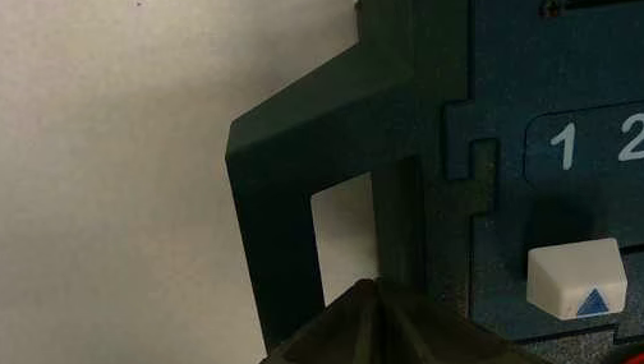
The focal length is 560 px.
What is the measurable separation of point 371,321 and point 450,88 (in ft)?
0.157

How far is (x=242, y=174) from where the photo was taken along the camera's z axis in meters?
0.105

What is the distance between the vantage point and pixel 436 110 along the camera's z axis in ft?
0.331

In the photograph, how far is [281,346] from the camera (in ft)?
0.310

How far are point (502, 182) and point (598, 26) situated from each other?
0.107 feet

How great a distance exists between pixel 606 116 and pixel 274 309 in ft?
0.253

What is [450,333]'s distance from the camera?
10.0cm

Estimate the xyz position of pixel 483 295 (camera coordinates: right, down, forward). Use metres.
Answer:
(0.036, 0.025, 0.120)

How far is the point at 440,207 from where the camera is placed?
0.360 ft

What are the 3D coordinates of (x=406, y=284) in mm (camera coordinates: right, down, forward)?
(20, 24, 128)

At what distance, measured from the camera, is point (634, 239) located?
117 mm

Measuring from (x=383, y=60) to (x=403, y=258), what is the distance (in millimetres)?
45

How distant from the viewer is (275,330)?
0.120 m

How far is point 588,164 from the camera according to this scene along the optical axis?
0.108 meters

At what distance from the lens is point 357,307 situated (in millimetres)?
115

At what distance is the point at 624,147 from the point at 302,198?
6.4 cm

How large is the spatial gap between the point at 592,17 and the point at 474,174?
0.034 metres

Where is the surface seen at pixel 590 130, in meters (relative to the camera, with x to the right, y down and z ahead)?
(0.052, -0.010, 0.105)
